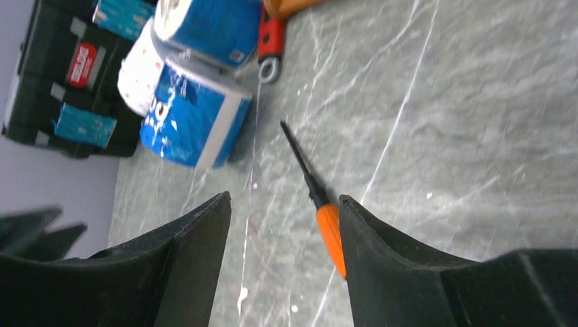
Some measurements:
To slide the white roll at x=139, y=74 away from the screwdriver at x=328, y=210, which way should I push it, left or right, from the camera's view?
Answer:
Left
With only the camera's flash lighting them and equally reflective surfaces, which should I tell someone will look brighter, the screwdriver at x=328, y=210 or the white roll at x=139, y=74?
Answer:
The screwdriver
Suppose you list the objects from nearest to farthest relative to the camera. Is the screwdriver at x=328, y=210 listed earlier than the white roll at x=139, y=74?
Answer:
Yes
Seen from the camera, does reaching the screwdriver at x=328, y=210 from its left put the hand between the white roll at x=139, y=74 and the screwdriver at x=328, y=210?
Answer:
Yes
